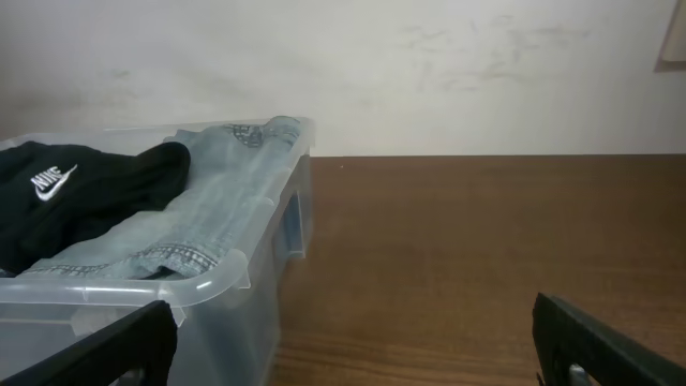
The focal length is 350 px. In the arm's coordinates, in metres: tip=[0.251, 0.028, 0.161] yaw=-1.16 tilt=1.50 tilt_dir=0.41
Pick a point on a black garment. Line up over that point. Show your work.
Black garment: at (75, 193)
Going straight down, the gripper lands: below the picture
Gap right in the picture ≈ -0.221 m
Gap up in the picture ≈ 0.179 m
Picture right, in the arm's axes = (cos(yaw), sin(yaw)) = (cos(-1.16), sin(-1.16)) = (0.399, -0.917)
Picture up, in the arm's axes = (-sin(yaw), cos(yaw)) = (0.917, 0.399)
Move = gap right × picture right + gap up × picture up = -0.221 × (0.399, -0.917) + 0.179 × (0.917, 0.399) = (0.076, 0.274) m
New position = tip + move = (0.251, 0.028) + (0.076, 0.274) = (0.327, 0.302) m
Length of the move = √(0.076² + 0.274²) = 0.284 m
Lined up already (within 0.02 m)? 0.284 ≥ 0.02, so no
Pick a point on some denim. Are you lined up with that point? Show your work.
Denim: at (215, 204)
Going straight down, the gripper lands: below the picture
Gap right in the picture ≈ -0.098 m
Gap up in the picture ≈ 0.160 m
Picture right, in the arm's axes = (cos(yaw), sin(yaw)) = (cos(-1.16), sin(-1.16)) = (0.399, -0.917)
Picture up, in the arm's axes = (-sin(yaw), cos(yaw)) = (0.917, 0.399)
Move = gap right × picture right + gap up × picture up = -0.098 × (0.399, -0.917) + 0.160 × (0.917, 0.399) = (0.108, 0.154) m
New position = tip + move = (0.251, 0.028) + (0.108, 0.154) = (0.359, 0.182) m
Length of the move = √(0.108² + 0.154²) = 0.188 m
Lined up (within 0.02 m)? 0.188 ≥ 0.02, so no
